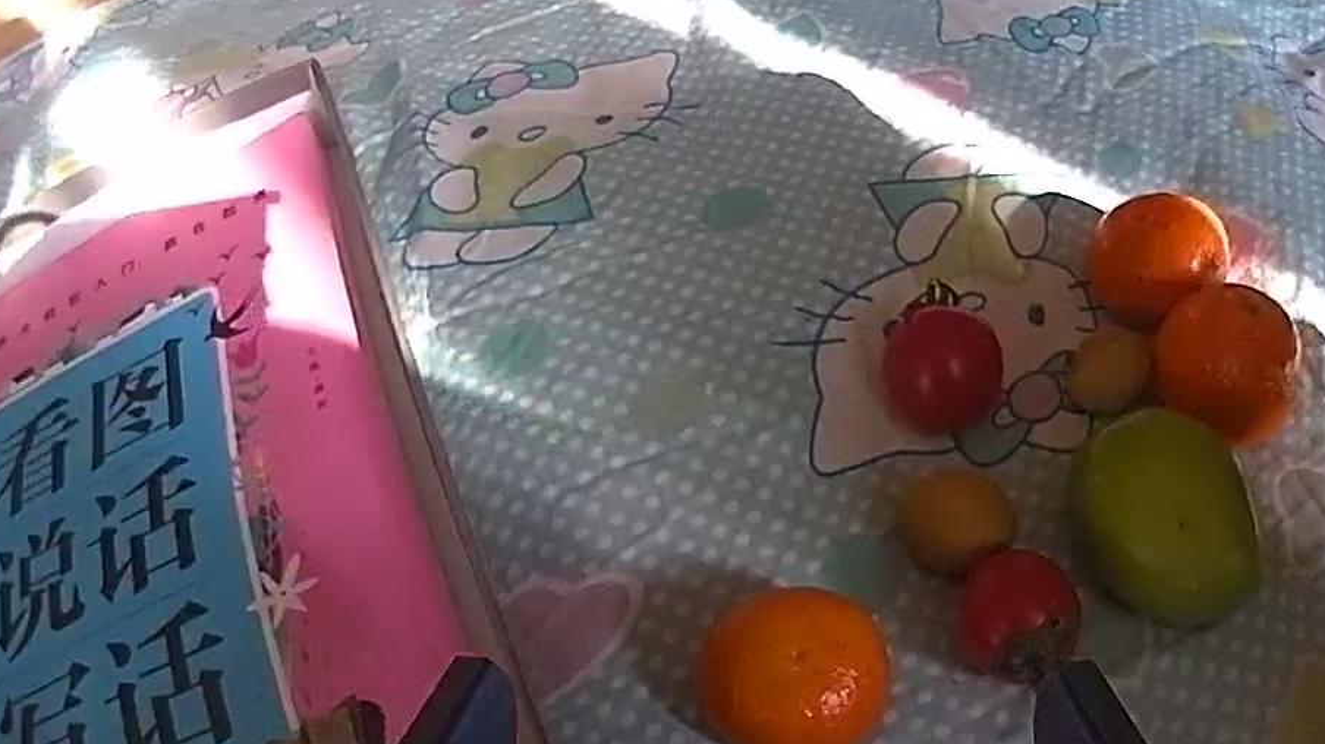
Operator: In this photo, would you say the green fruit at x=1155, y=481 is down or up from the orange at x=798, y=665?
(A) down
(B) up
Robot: B
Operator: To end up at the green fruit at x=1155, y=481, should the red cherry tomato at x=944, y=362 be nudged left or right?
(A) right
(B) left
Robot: A
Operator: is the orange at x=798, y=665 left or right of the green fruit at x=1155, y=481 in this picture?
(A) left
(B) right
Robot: A
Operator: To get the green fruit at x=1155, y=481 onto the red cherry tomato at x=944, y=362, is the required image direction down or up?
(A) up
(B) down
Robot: A
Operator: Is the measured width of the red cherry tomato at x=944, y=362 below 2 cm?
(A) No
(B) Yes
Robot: A
